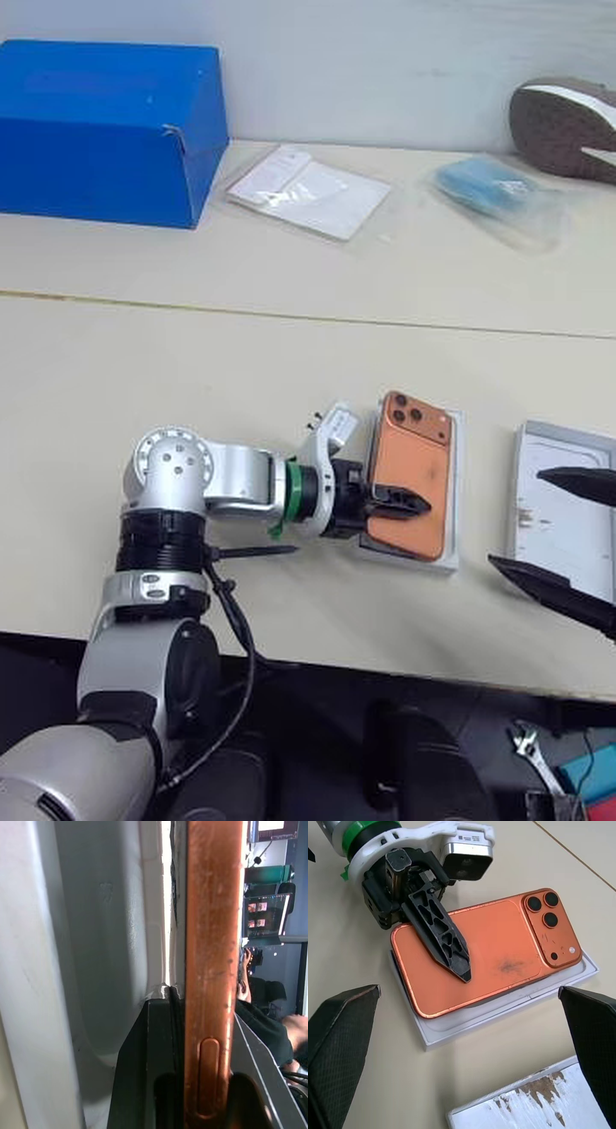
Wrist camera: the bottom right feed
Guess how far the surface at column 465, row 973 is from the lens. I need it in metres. That's 0.203 m.
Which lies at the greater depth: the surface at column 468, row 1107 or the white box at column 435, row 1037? Farther: the white box at column 435, row 1037
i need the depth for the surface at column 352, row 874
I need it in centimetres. 18.8 cm from the camera.
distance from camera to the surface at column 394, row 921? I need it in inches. It's roughly 8.3 in from the lens.
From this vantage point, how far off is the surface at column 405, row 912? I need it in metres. Looks like 0.195 m.
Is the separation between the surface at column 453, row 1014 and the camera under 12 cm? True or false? false
